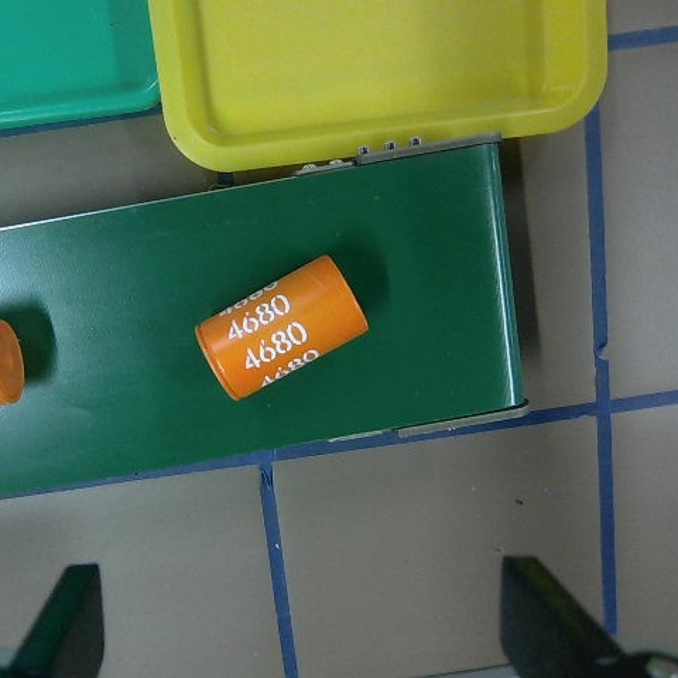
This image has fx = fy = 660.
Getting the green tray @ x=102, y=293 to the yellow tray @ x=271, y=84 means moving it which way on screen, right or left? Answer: Right
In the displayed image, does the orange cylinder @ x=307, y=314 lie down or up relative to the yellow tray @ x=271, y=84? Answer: Down
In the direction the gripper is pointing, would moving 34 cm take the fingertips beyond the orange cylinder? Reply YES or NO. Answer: YES
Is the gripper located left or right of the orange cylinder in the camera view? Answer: Left
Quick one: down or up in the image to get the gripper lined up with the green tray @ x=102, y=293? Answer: Up
